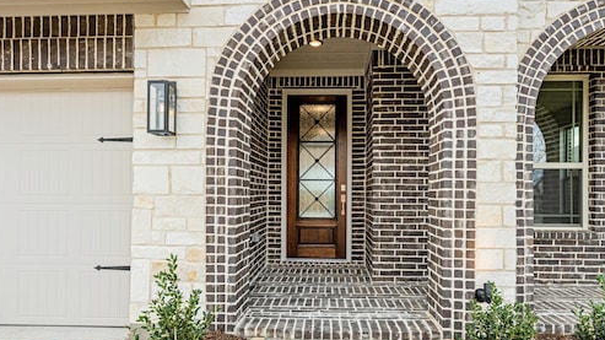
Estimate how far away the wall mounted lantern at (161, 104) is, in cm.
278.3
